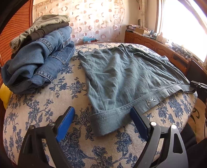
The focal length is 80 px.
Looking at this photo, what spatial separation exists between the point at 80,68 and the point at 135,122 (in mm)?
181

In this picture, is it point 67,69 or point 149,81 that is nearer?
point 149,81

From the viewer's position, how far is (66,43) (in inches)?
7.56

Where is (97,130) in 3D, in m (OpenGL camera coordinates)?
(-0.007, -0.054, -0.088)

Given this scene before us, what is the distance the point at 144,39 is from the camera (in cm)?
130.7

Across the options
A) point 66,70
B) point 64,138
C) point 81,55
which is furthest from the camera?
point 81,55

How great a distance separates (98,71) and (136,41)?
1911mm

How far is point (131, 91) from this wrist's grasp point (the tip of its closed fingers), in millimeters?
58

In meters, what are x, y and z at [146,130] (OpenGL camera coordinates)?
(0.043, -0.043, -0.060)

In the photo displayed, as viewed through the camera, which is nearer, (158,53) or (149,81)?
(149,81)

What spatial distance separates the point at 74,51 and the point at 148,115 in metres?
0.28

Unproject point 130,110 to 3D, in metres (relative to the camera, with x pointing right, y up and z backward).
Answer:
(0.040, -0.035, -0.107)

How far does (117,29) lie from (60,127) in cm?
228.8

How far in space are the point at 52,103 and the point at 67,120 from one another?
63mm

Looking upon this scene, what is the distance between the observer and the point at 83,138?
8.8cm

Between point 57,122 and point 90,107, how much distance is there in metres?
0.06

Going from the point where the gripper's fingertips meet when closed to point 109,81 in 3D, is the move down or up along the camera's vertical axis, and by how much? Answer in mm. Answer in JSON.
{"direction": "up", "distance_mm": 43}

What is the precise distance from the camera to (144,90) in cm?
14.2

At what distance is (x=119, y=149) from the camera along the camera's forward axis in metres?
0.08

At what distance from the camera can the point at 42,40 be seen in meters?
0.10

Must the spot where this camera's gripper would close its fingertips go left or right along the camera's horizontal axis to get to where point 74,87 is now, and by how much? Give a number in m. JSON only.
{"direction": "left", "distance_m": 0.057}

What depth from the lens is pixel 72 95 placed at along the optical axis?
13.9 centimetres

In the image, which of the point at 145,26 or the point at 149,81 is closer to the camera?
the point at 149,81

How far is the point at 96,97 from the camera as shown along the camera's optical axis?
0.12 metres

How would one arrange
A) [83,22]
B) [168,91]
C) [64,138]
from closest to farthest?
[64,138] < [168,91] < [83,22]

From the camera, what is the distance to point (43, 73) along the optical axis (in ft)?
0.39

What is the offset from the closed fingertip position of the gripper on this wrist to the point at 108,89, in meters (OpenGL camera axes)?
(0.010, 0.029, -0.007)
